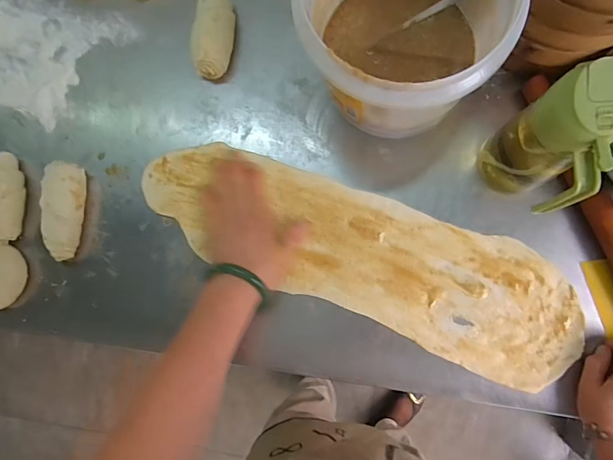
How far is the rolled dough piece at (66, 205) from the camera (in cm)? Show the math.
Opposite edges: (66, 162), (57, 261)
Real span ≈ 11.6 cm
Span in the image = sqrt((66 - 57)^2 + (261 - 162)^2) = 99 px
Focal length ≈ 410 px
Distance = focal length * real span / span in the image = 410 * 11.6 / 99 = 48.0 cm
